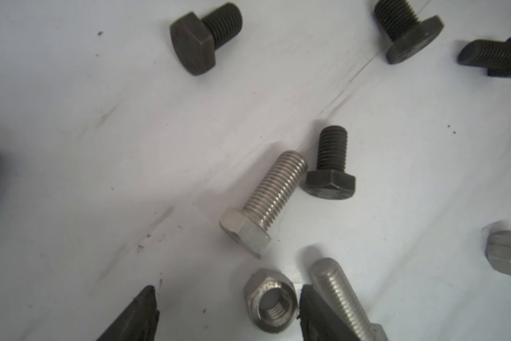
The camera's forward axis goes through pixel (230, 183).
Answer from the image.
Query: Suppose the camera sits at the origin with axes x forward, y left, z up. Where, in centimeters, is the silver nut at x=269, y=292?
Result: [10.4, -2.1, -5.3]
Query: Give three numbers, x, y, z, in centimeters: the position of the long silver screw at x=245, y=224 relative to the camera, with axes x forward, y left, z up.
Result: [8.6, -0.7, -1.7]
